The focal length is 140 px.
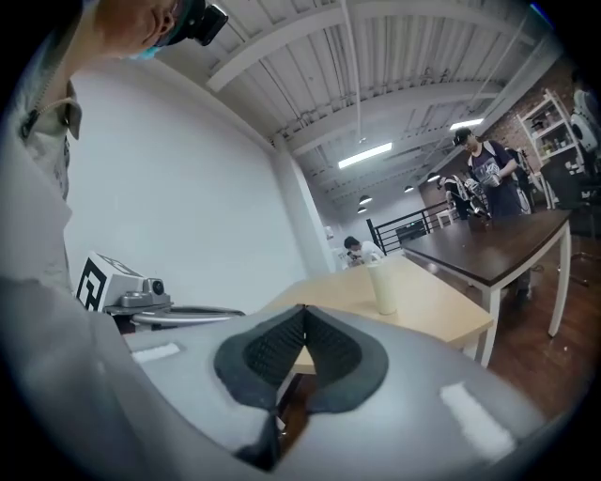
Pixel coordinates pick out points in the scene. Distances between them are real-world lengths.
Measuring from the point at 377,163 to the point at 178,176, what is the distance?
182.12 inches

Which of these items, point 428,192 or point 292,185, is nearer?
point 292,185

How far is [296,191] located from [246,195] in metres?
0.86

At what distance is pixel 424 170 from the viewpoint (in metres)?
4.12

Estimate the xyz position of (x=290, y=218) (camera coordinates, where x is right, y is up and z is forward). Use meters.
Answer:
(-0.193, 0.249, 1.847)

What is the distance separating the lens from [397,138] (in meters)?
2.76

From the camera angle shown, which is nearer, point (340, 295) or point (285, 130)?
point (340, 295)

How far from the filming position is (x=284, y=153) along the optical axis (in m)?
1.91

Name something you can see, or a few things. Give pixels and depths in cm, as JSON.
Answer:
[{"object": "cup", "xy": [382, 287], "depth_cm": 38.7}]

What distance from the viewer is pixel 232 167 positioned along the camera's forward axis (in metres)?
1.06

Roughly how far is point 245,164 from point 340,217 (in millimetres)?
4233

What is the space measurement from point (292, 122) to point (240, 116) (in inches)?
33.90

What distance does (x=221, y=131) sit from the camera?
1.02 meters

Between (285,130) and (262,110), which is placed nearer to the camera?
(262,110)

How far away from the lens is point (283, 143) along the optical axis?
1.93m

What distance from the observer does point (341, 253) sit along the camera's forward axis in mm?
2565

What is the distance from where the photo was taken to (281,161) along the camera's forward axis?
1921mm

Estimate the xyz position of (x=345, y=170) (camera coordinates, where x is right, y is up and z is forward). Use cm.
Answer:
(112.0, 189.0, 374.2)
